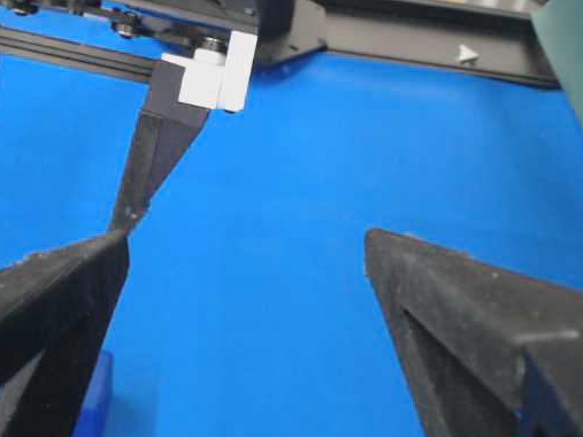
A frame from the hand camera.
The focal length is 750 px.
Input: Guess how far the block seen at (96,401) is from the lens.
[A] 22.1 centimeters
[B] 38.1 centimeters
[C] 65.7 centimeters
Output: B
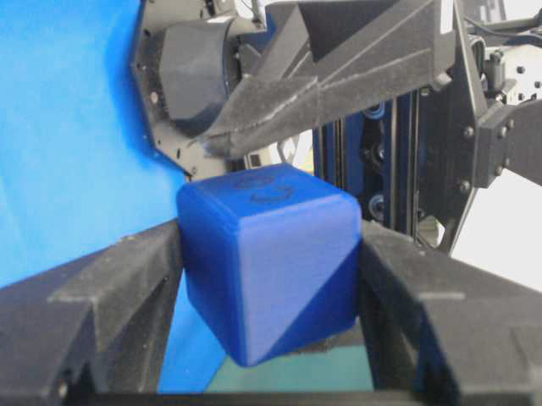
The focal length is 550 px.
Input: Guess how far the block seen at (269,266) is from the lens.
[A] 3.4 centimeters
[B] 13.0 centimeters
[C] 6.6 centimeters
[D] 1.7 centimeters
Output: B
